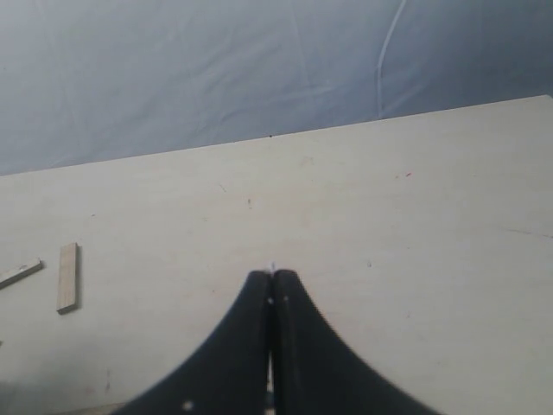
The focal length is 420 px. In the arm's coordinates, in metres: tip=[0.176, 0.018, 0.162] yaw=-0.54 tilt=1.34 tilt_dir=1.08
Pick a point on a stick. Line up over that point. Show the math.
Stick: at (68, 277)
Where the gripper would land: below the picture
Gap right in the picture ~ -0.260 m
Gap up in the picture ~ 0.253 m
Picture right, in the arm's axes = (cos(yaw), sin(yaw)) = (cos(-0.54), sin(-0.54)) = (0.858, -0.514)
Picture up, in the arm's axes = (-sin(yaw), cos(yaw)) = (0.514, 0.858)
Move = gap right * picture right + gap up * picture up = -0.260 * (0.858, -0.514) + 0.253 * (0.514, 0.858) = (-0.093, 0.351) m
Goal = tip + move = (0.176, 0.018) + (-0.093, 0.351) = (0.083, 0.369) m
Distance to move = sqrt((-0.093)**2 + 0.351**2) = 0.363 m
Lined up before the move (within 0.02 m)? 0.363 >= 0.02, so no
